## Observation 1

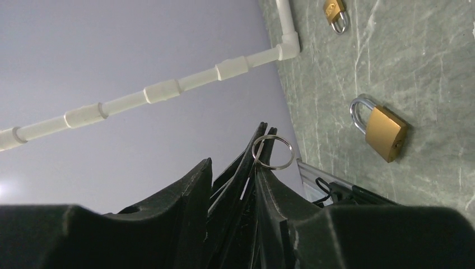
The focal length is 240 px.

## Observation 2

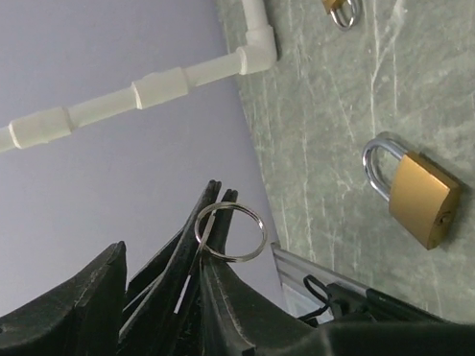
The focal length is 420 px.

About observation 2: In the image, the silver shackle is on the right.
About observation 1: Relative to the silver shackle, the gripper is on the left.
